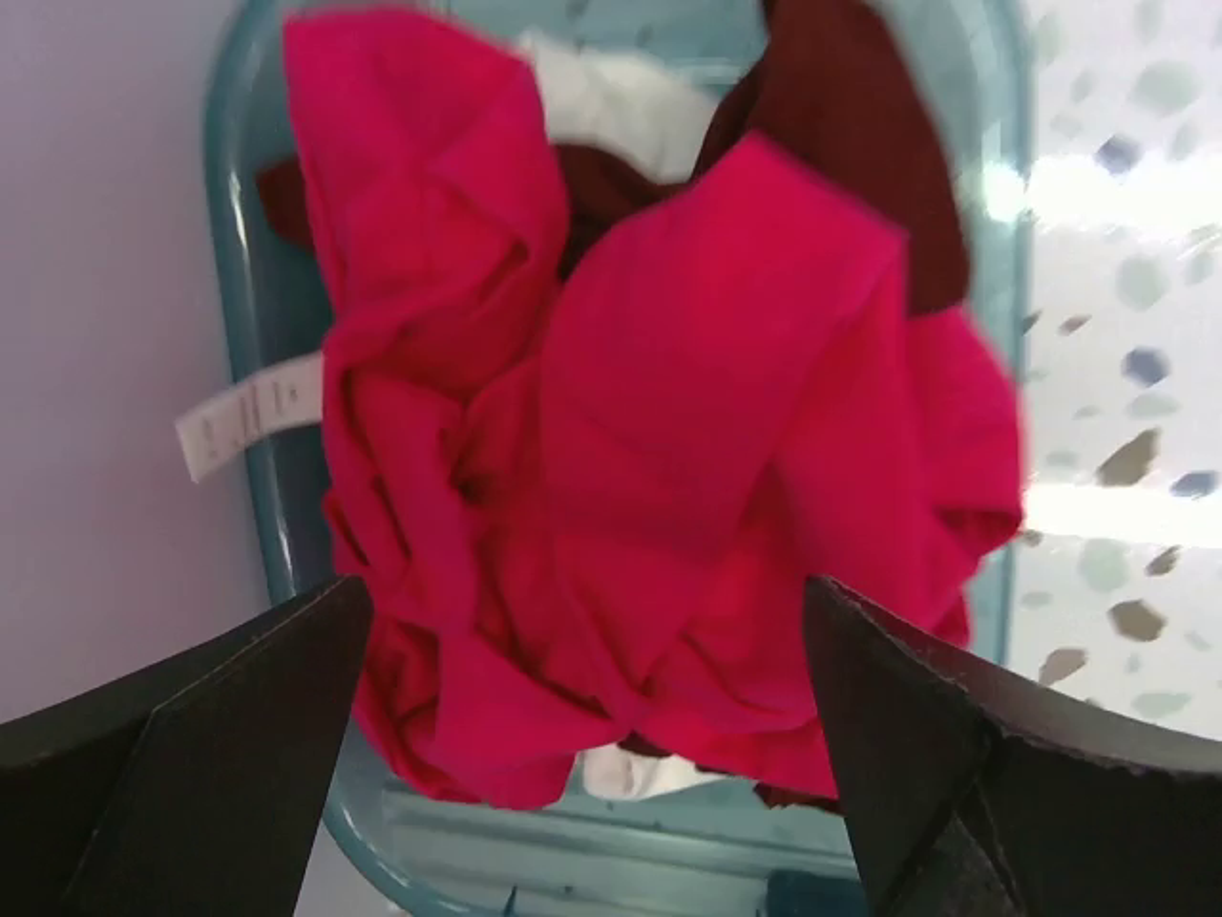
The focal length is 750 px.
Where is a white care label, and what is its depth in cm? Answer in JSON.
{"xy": [277, 400], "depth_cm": 21.3}
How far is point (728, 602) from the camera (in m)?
0.224
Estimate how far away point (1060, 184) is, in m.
0.269
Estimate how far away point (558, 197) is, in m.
0.216
